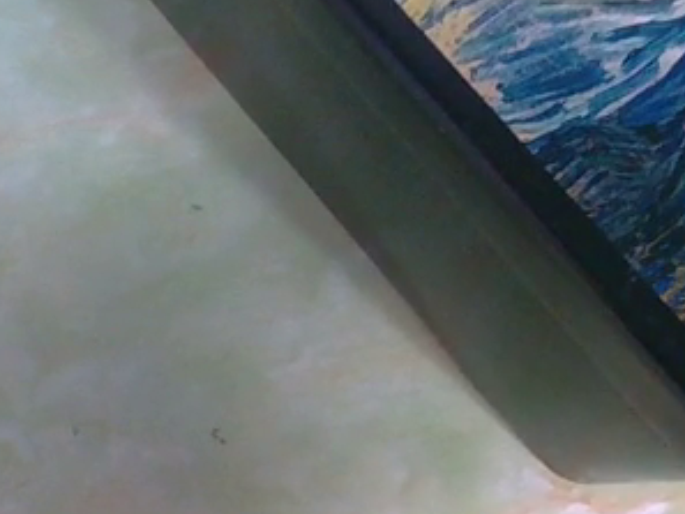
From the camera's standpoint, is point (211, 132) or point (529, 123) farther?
point (211, 132)

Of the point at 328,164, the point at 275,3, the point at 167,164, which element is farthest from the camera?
the point at 167,164

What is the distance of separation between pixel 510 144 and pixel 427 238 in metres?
0.042

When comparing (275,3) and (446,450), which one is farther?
(446,450)

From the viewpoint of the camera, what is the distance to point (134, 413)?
0.181m

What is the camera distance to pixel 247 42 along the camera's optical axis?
0.161 meters

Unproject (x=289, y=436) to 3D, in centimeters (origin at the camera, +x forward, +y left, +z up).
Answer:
(18.2, 1.1, -3.7)

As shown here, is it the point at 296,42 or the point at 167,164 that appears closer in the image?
the point at 296,42

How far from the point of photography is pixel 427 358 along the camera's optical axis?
18.7cm

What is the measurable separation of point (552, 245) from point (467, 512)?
0.298 feet

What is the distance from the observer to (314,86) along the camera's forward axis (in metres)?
0.146

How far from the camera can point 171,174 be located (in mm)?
194

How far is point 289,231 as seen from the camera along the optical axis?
19.3 cm

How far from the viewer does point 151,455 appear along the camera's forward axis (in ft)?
0.588

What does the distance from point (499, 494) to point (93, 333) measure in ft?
0.293

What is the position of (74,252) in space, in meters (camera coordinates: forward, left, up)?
(0.189, 0.056, 0.001)

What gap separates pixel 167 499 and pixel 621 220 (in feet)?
0.364

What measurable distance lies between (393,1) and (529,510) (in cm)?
11.1

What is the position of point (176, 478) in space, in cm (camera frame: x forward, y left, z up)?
(17.8, 3.3, -4.5)

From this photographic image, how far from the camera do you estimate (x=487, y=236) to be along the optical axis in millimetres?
123

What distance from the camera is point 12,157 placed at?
19.4 cm

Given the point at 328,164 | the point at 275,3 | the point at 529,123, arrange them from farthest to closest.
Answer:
the point at 328,164 > the point at 275,3 > the point at 529,123

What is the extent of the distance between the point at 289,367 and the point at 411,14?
91 millimetres
